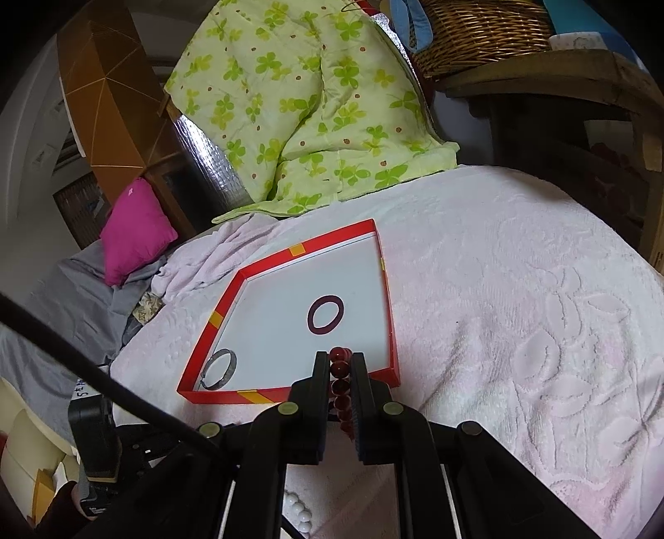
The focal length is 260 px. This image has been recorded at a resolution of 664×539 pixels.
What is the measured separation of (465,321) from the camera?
0.720 ft

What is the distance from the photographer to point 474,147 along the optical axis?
76.4 centimetres

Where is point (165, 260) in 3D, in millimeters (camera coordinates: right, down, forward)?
(-601, -112, 746)

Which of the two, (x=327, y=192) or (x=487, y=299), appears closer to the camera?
(x=487, y=299)

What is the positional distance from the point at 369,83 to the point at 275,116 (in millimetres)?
337

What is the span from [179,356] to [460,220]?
0.517 meters

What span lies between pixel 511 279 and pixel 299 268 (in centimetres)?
30.5

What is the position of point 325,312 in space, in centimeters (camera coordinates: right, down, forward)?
(-1.3, 2.4, 29.7)

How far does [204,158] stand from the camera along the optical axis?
3.009 feet

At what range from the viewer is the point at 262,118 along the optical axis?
2.345 feet

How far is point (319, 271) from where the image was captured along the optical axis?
373 millimetres

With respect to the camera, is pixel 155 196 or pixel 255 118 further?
pixel 155 196

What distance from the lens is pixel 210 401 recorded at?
0.252m

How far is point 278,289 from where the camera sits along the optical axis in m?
0.384

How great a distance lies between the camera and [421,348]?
8.64 inches

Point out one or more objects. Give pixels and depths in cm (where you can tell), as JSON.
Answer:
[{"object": "magenta cushion", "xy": [133, 230], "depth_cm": 70.5}, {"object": "dark red bead bracelet", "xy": [340, 373]}, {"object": "wicker basket", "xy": [477, 32]}, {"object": "towel", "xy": [518, 311], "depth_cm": 19.7}, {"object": "green clover quilt", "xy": [311, 103], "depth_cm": 70.1}]

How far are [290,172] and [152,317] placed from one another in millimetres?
666

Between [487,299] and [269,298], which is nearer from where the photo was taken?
[487,299]
